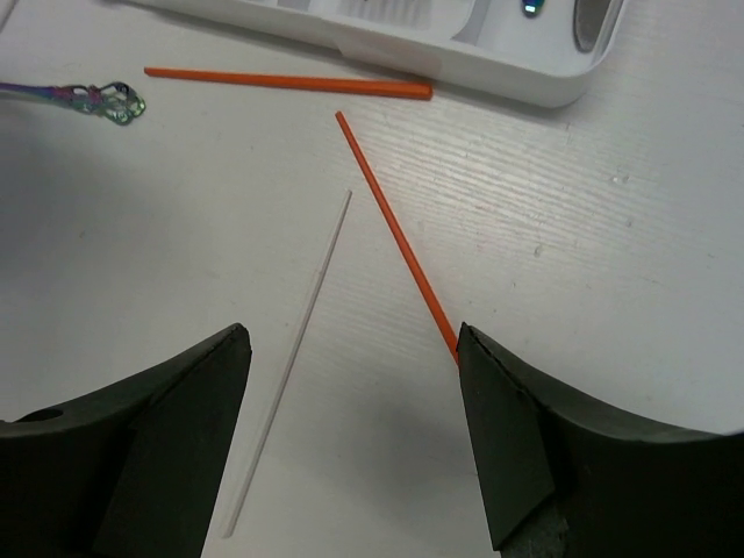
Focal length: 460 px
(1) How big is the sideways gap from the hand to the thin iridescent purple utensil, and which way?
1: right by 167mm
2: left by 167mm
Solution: 2
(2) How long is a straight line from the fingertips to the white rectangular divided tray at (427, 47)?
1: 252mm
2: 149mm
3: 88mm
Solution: 2
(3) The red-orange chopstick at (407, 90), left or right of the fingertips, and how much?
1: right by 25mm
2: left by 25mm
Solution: 1
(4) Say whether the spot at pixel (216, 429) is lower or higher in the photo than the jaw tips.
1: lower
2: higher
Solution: 1
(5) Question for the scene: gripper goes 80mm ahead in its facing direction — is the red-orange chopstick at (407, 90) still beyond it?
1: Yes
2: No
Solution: 1
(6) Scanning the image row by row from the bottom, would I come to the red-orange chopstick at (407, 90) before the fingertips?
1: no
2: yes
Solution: 1
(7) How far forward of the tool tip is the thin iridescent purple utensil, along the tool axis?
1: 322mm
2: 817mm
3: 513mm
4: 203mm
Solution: 4
